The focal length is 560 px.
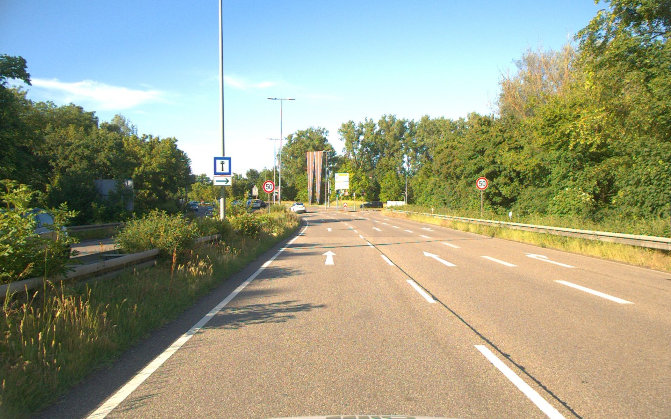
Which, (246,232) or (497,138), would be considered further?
(497,138)

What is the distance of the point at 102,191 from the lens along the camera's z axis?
4105 cm

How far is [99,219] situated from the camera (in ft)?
134

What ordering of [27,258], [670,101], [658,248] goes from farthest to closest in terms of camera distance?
[670,101] > [658,248] > [27,258]

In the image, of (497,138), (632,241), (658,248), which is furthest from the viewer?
(497,138)

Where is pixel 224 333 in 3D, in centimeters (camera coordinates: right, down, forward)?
(-143, 150, 696)

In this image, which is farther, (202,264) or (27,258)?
(202,264)

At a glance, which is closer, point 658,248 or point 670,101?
point 658,248

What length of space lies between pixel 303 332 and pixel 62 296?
2752 millimetres

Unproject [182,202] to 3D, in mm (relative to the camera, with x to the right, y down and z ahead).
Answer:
(-20653, -455, 73341)

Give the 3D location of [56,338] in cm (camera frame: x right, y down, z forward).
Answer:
(-267, 118, 529)

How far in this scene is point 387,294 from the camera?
1024cm

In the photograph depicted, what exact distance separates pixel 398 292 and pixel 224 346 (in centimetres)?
482

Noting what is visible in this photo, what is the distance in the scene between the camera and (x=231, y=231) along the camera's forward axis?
666 inches

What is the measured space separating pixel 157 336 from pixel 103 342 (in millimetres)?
1043

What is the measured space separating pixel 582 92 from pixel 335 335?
3343 cm

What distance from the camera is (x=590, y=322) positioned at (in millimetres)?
7826

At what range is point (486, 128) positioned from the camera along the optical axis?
4856 centimetres

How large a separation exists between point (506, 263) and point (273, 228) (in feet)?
49.4

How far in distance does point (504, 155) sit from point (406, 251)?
21.9m

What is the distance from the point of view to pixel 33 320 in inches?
222

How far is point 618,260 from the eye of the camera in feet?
55.2

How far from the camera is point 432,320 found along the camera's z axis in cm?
786
